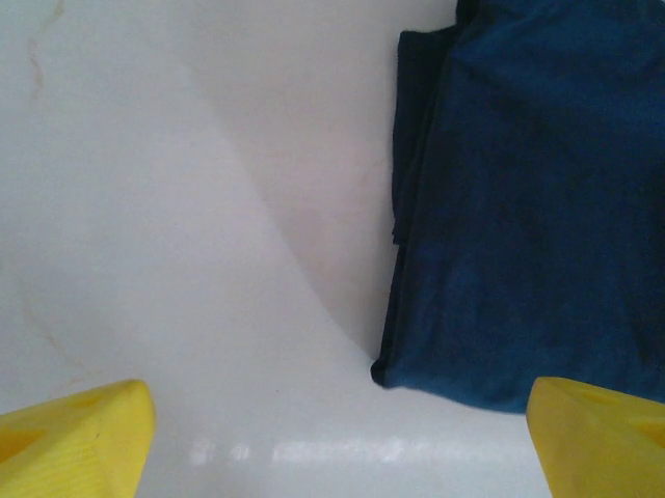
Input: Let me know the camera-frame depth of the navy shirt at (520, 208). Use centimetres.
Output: 21.4cm
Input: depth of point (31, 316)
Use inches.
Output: 8.5in
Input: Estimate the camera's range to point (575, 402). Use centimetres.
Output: 7.6cm
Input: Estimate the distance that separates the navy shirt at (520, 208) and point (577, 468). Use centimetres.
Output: 16.0cm
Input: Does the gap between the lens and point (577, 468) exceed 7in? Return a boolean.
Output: False
